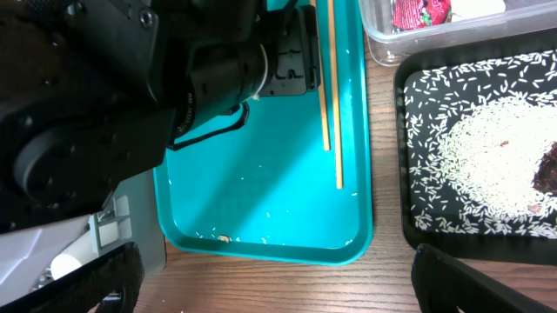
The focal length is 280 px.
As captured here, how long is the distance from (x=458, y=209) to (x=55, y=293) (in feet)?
1.043

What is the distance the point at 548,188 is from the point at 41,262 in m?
0.366

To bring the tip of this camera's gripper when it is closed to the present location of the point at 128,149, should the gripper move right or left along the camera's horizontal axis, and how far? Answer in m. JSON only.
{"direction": "left", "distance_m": 0.060}

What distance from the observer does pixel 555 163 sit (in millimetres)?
243

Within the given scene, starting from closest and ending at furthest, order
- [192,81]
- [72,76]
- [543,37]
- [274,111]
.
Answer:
[72,76] → [192,81] → [543,37] → [274,111]

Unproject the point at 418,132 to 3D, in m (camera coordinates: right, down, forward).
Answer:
(0.145, -0.023, 0.287)

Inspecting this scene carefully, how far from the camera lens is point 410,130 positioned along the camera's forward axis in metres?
0.290

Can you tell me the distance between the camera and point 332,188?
0.325 m

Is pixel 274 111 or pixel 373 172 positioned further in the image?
pixel 274 111

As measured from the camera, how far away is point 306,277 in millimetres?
354

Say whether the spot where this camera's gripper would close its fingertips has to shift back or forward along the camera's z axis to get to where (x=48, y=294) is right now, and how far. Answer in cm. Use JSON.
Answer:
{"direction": "back", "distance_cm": 3.4}

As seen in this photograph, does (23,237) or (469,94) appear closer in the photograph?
(23,237)

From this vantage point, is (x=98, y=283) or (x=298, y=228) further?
(x=298, y=228)

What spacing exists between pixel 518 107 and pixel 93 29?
325 mm

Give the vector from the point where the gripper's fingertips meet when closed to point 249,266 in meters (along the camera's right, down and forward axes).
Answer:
(-0.036, 0.117, 0.291)

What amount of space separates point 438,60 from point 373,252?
212 millimetres

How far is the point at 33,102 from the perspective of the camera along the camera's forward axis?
0.085m

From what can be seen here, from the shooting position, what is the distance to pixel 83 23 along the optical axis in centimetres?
12.2

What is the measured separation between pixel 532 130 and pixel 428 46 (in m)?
0.121

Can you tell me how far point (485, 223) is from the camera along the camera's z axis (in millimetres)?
271

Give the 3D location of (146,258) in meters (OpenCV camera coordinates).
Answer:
(-0.190, 0.152, 0.411)

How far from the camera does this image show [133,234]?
1.293 feet

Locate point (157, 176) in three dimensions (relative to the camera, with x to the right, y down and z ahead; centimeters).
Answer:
(-17.4, 3.1, 41.6)

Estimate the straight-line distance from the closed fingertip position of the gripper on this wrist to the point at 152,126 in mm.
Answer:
75

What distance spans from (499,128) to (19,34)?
33.5cm

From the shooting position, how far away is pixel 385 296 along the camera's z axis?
12.49 inches

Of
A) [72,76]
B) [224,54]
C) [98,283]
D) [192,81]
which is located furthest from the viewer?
[224,54]
